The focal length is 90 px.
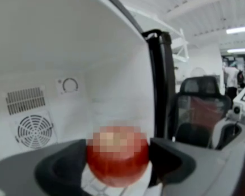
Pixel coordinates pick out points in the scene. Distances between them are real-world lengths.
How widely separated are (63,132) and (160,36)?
0.333 meters

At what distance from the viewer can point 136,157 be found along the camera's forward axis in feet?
0.224

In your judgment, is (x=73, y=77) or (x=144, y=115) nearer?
(x=144, y=115)

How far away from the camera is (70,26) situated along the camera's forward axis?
64 mm

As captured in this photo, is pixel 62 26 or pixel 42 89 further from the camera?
pixel 42 89

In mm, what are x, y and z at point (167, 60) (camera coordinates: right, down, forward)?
(93, -77, 157)

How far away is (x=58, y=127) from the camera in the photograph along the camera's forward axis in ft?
0.611

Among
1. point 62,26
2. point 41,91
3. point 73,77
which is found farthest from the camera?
point 73,77

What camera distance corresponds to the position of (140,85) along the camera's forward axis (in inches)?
6.89

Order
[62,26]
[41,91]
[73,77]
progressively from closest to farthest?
[62,26], [41,91], [73,77]

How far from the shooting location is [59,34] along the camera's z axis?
0.069m

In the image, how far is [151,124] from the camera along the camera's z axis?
0.184 metres

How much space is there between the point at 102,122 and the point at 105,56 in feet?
0.626

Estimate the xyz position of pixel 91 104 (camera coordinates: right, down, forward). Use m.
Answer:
(-0.102, 0.021, 0.267)

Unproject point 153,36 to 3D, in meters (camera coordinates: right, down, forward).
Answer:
(0.067, -0.127, 0.150)

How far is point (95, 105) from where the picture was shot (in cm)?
25.8

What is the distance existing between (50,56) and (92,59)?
0.089 meters

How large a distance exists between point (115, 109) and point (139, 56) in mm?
137

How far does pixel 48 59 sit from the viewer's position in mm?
117

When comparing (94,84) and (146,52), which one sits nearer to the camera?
(146,52)

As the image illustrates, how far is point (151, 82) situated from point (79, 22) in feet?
0.496

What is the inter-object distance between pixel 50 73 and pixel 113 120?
0.209 meters

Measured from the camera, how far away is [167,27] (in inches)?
32.52
